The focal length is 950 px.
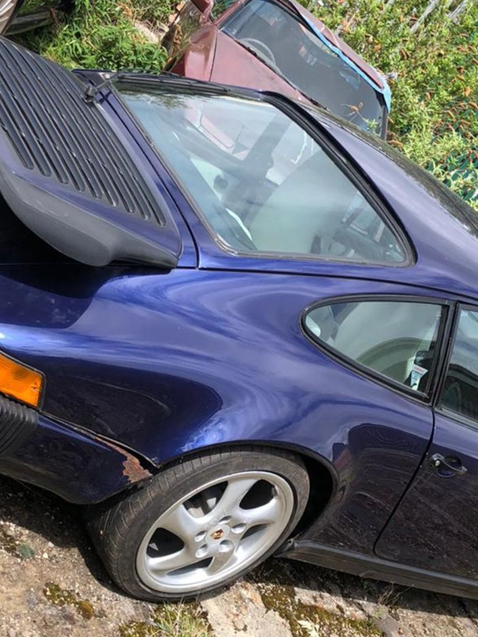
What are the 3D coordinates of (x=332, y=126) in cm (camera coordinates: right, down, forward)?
(38, -77, 391)

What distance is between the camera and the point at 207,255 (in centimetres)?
283

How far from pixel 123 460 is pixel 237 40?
15.5 feet

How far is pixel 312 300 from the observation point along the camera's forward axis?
2982 millimetres

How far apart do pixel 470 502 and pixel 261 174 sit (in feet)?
4.77

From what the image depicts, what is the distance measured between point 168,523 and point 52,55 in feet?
15.6

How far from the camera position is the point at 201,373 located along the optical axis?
266 cm

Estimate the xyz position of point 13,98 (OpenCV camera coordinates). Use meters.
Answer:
(-0.66, -0.64, 2.85)

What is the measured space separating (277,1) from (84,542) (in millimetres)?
5289

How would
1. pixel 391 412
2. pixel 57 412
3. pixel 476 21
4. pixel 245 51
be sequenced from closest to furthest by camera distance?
pixel 57 412, pixel 391 412, pixel 245 51, pixel 476 21

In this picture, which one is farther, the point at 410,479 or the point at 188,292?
the point at 410,479

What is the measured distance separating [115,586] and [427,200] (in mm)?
1939

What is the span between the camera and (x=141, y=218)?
2706 mm

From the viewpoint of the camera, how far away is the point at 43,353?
97.1 inches

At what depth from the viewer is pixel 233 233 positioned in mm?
2991

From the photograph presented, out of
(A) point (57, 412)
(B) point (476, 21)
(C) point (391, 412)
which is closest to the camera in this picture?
(A) point (57, 412)

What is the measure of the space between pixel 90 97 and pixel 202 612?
70.8 inches

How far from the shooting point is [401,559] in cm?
360

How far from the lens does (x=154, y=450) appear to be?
8.68 feet

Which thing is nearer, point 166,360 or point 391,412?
point 166,360

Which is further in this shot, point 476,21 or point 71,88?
point 476,21

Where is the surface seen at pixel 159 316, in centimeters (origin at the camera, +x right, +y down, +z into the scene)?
(-22, 0, 264)

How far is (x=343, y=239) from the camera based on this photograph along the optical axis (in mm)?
3296
